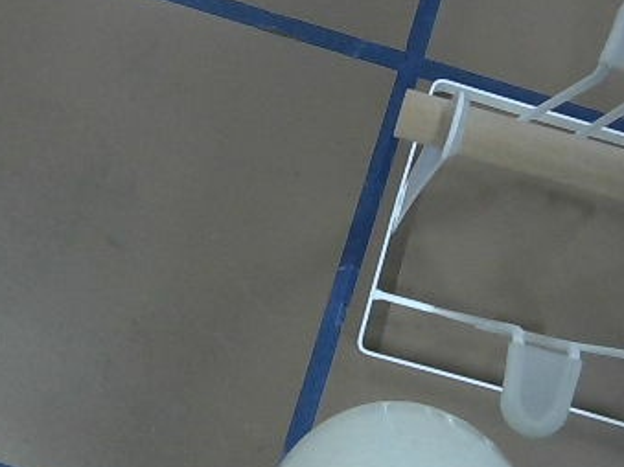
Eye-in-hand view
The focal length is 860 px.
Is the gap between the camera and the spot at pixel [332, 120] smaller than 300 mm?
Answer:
nope
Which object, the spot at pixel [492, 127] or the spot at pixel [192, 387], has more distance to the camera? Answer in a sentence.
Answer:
The spot at pixel [192, 387] is the more distant one.
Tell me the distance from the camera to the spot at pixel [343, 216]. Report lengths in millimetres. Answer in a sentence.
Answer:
It's 403 mm away.
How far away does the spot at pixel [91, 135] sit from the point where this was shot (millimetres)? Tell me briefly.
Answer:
411 mm, roughly.
